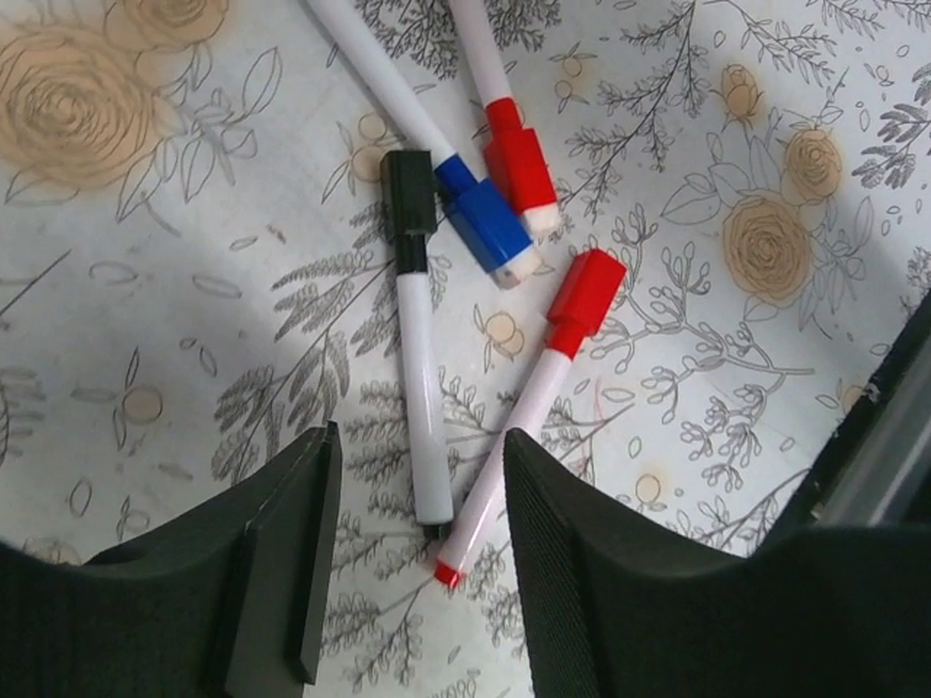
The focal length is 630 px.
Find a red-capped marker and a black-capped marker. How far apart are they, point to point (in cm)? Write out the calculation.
Red-capped marker: at (585, 297), depth ≈ 18.2 cm
Black-capped marker: at (409, 202), depth ≈ 16.7 cm
Difference in the image plane ≈ 5.6 cm
Depth difference = 18.2 - 16.7 = 1.5 cm
Total distance = √(difference in the image plane² + depth difference²) = √(5.6² + 1.5²) = 5.8 cm
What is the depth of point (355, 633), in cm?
16.5
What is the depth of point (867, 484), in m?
0.228
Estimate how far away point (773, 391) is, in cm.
21.4
